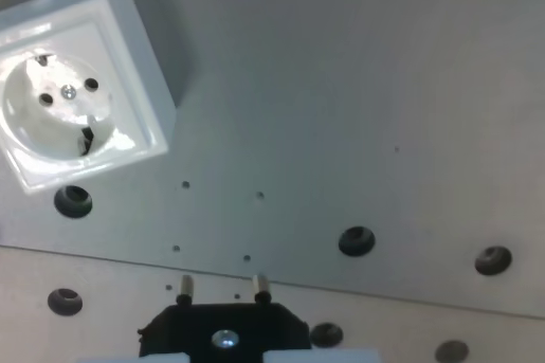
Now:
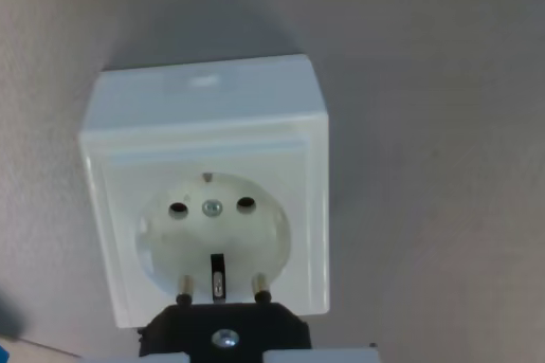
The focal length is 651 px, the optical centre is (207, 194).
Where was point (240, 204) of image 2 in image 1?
[88, 85]
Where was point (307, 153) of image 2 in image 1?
[100, 28]
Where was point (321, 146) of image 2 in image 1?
[109, 21]
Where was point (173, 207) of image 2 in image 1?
[42, 98]
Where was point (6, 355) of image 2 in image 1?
out of view
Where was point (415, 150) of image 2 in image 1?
[231, 25]
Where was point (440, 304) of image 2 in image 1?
[300, 148]
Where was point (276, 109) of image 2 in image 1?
[75, 3]
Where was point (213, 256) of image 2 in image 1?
[82, 130]
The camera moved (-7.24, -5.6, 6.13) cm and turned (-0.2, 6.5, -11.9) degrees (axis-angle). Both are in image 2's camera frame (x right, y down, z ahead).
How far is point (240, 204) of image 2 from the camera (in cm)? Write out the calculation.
Same point in image 1: (88, 85)
Lens distortion: small
With the camera's turn undone = (88, 85) rotated by (0.2, -6.5, 11.9) degrees = (36, 49)
Shift in x = 36 - 240 = -204 px
Pixels from centre = 36 - 207 = -171 px
Depth = (focal length · move right - pixels from centre · move ahead) / shift = (651 · (-7.24) - (-171) · 6.13) / (-204) = (-4713.24 - (-1048.23)) / (-204) = -3665.01 / (-204) = 18.0 cm
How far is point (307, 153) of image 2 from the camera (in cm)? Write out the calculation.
Same point in image 1: (100, 28)
Lens distortion: small
With the camera's turn undone = (100, 28) rotated by (0.2, -6.5, 11.9) degrees = (61, -5)
Shift in x = 61 - 307 = -246 px
Pixels from centre = 61 - 207 = -146 px
Depth = (focal length · move right - pixels from centre · move ahead) / shift = (651 · (-7.24) - (-146) · 6.13) / (-246) = (-4713.24 - (-894.98)) / (-246) = -3818.26 / (-246) = 15.5 cm
